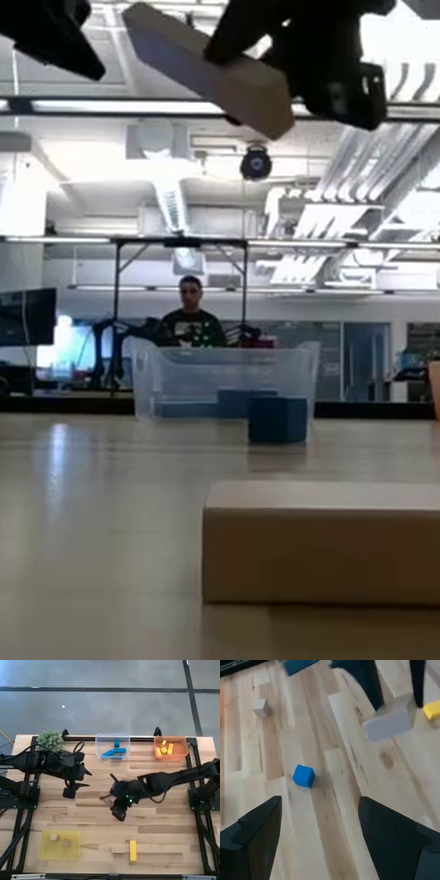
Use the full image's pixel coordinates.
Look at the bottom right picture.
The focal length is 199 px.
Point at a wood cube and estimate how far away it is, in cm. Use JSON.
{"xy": [260, 706], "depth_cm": 45.7}
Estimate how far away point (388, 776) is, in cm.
35.3
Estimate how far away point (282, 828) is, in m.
0.36
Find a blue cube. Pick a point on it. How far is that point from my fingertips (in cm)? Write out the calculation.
Where the fingertips would meet: at (323, 806), depth: about 11.0 cm
Blue cube: at (303, 775), depth: about 36.1 cm
Forward = object depth - fingertip depth = 36.1 - 11.0 = 25.1 cm
Right of the fingertips: about -1.4 cm
Down from the fingertips: about -1.3 cm
Distance = sqrt(forward^2 + right^2 + down^2) = sqrt(25.1^2 + (-1.4)^2 + (-1.3)^2) = 25.2 cm
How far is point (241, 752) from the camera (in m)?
0.45
